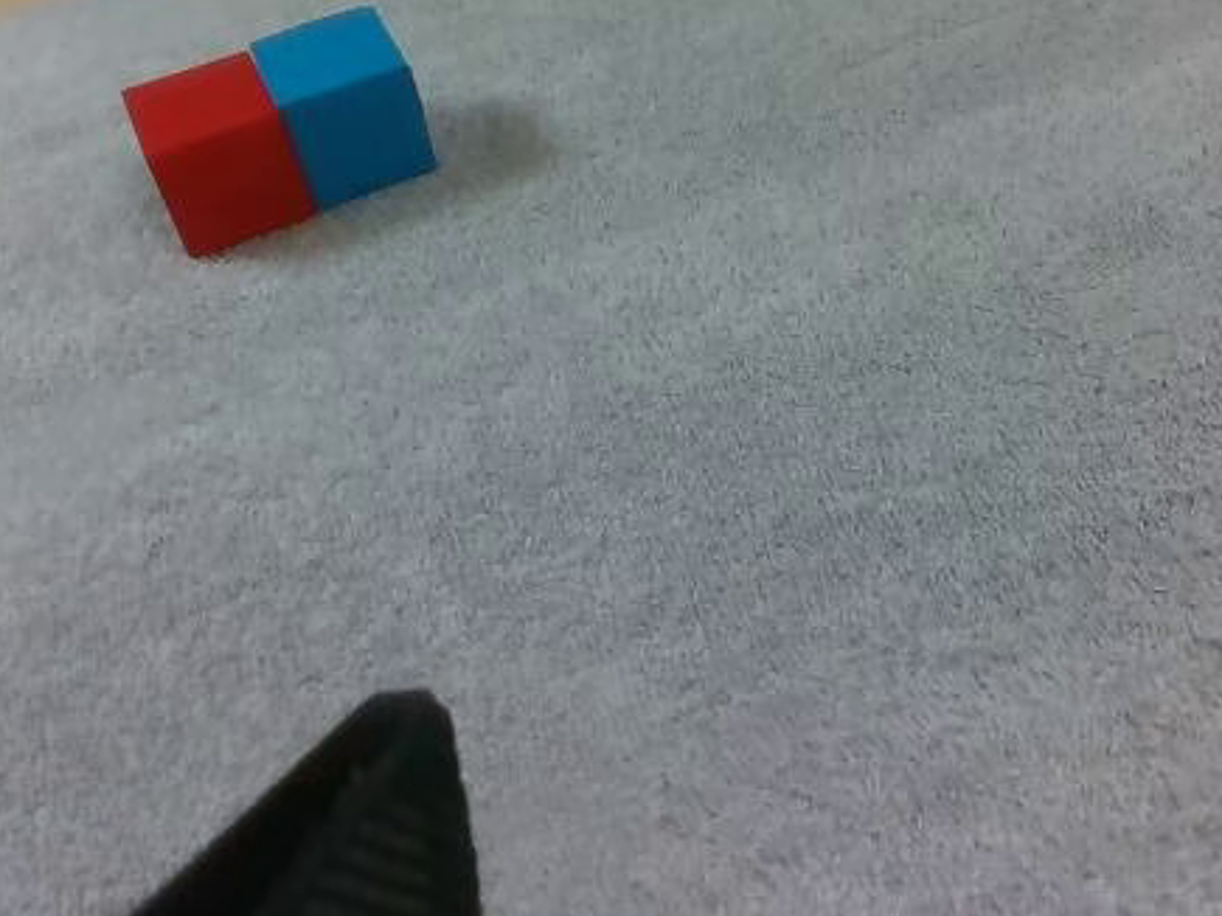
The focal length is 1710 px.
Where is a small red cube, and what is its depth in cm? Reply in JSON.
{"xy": [214, 139], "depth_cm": 47.1}
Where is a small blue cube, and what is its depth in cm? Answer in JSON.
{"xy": [338, 82], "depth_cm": 48.2}
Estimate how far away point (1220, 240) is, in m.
0.458
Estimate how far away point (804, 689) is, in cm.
36.5
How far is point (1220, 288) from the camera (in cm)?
44.5
